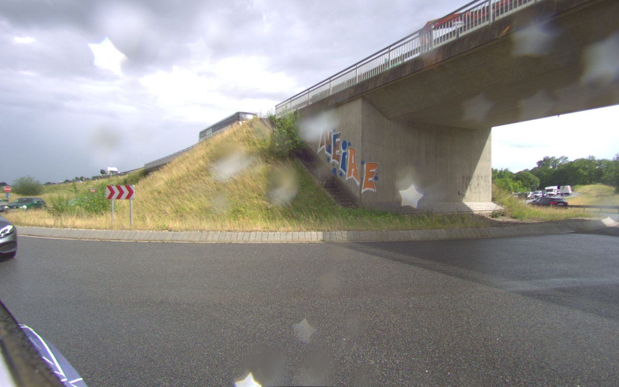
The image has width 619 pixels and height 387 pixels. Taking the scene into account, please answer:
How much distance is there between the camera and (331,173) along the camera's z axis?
1763 centimetres

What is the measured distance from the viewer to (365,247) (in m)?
8.55

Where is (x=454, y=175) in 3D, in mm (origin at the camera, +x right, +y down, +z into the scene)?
(8961, -973, 19293)

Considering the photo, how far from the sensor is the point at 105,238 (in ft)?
32.2

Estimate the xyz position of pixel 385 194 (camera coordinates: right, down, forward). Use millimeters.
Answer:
(4140, 106, 16455)

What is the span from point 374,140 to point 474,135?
27.9ft

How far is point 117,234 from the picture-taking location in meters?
9.93

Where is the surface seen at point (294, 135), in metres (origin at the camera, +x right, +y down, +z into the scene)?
(-0.55, -2.88, 16.75)

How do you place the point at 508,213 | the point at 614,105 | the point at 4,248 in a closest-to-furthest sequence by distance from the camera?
1. the point at 4,248
2. the point at 614,105
3. the point at 508,213

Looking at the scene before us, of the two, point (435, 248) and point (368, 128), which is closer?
point (435, 248)

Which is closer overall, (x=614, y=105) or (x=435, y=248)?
(x=435, y=248)

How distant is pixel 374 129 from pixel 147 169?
185ft

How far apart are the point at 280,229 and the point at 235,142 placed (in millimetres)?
10495

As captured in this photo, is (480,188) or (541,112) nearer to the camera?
(541,112)

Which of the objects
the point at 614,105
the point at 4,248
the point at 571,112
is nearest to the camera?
the point at 4,248

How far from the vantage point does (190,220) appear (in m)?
12.6

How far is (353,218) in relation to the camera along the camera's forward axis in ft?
44.0

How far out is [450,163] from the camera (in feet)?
63.2

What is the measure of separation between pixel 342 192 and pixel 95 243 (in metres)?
10.6

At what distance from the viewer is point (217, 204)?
45.7 feet

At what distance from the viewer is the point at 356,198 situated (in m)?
15.9

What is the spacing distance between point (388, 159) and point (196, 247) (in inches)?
434

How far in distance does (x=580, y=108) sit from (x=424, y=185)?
7.88 m
